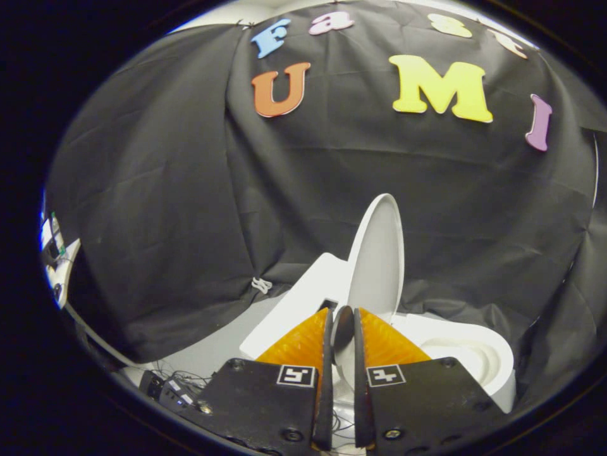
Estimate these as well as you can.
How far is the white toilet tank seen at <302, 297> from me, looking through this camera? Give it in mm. 401mm
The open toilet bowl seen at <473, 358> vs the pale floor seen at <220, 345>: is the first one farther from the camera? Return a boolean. False
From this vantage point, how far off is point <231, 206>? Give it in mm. 1149mm
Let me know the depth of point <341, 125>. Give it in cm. 81.3cm
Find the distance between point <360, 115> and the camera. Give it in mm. 742mm
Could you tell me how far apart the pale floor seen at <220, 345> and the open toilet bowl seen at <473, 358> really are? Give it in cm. 110.6cm
